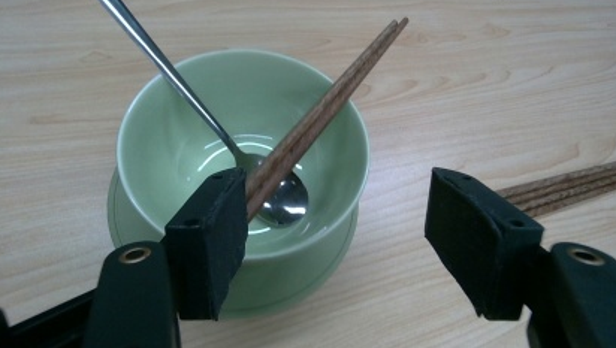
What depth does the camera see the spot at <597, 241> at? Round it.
0.25 m
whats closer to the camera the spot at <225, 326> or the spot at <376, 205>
The spot at <225, 326>
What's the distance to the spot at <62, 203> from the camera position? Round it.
0.19 m
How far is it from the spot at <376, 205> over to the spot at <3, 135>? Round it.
0.25 m
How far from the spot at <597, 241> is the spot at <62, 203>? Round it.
0.38 m
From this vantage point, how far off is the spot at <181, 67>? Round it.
0.17 m
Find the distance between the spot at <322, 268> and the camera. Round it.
0.20 m
